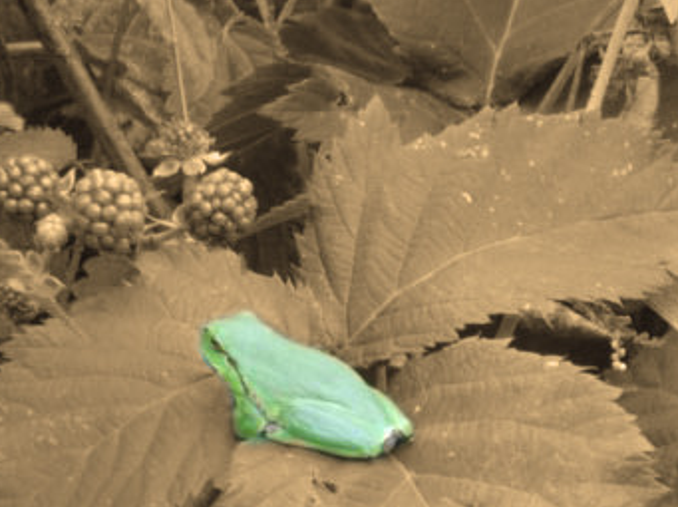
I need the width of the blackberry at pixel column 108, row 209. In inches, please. 0.5 in
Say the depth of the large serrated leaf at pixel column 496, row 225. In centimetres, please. 40.6 cm
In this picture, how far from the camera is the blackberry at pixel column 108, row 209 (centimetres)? 39.6 cm
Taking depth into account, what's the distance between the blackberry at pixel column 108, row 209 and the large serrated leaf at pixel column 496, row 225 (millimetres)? 73 mm
